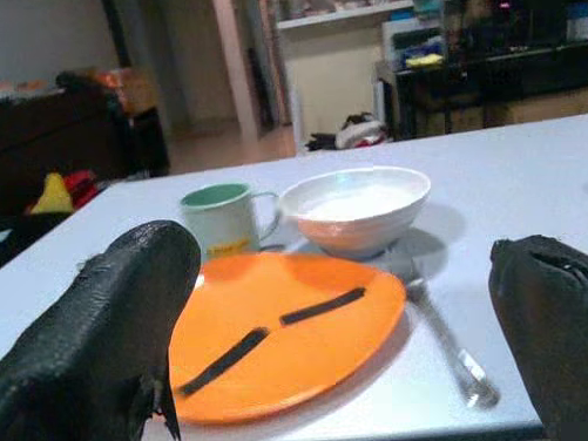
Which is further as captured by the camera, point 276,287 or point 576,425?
point 276,287

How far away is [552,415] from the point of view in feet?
0.259

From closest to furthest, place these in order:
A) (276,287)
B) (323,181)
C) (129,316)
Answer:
(129,316)
(276,287)
(323,181)

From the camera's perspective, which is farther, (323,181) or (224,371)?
(323,181)

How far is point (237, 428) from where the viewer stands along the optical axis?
308 millimetres

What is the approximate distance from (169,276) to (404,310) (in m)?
0.325

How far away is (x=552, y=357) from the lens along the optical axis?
78 millimetres

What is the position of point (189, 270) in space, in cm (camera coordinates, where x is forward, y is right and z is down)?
(10.0, -2.2, 1.0)

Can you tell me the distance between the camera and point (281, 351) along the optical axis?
14.19 inches

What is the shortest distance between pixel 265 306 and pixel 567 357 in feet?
1.165

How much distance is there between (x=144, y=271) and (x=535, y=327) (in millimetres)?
67

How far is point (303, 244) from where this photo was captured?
0.533 m

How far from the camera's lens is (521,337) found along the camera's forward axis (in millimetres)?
87

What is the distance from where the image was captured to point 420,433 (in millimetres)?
277

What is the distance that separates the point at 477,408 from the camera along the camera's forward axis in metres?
0.284

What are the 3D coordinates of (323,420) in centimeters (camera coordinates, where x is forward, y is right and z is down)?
(30.1, 1.9, 12.6)

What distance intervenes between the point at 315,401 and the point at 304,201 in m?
0.259

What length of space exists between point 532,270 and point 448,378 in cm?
25.8

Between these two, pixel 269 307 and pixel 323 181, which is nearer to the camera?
pixel 269 307

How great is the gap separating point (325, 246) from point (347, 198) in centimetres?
10.2

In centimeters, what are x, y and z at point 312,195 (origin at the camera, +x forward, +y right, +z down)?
(54.3, 2.2, -2.8)

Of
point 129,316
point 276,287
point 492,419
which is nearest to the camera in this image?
point 129,316

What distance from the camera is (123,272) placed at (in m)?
0.072
